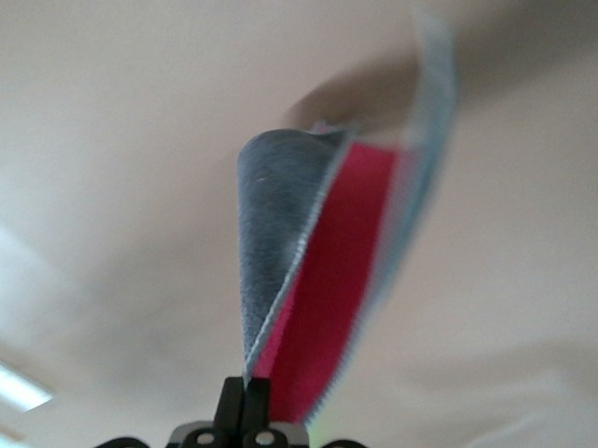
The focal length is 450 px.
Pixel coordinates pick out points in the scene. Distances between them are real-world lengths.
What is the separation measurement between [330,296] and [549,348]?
42.8cm

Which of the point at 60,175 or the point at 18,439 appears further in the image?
the point at 18,439

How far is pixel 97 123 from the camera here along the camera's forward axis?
44.5cm

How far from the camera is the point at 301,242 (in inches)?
7.57

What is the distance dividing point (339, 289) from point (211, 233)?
32.6 centimetres

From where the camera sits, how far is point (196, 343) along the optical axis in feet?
2.139

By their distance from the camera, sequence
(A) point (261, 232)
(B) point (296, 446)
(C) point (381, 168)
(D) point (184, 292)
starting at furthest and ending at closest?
(D) point (184, 292), (C) point (381, 168), (A) point (261, 232), (B) point (296, 446)

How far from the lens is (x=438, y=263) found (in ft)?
1.542

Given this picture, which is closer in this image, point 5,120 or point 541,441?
point 5,120

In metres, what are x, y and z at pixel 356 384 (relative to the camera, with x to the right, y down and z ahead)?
(0.081, 0.229, 0.636)

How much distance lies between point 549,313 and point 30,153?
1.922ft

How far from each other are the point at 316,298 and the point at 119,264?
450 mm

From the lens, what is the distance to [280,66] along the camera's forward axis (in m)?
0.375

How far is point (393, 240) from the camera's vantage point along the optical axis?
10.17 inches

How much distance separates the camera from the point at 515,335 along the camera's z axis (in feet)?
1.677

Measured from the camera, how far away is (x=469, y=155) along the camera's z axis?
390mm

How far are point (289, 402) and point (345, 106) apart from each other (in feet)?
0.933

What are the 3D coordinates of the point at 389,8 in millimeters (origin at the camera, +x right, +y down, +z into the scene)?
(65, -156, 334)

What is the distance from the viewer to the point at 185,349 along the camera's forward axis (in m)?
0.666

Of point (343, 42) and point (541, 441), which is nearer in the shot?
point (343, 42)

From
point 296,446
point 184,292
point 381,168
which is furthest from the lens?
point 184,292

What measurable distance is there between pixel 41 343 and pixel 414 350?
614 millimetres

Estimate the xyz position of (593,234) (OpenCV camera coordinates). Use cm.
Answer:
(26.4, 1.0, 41.2)
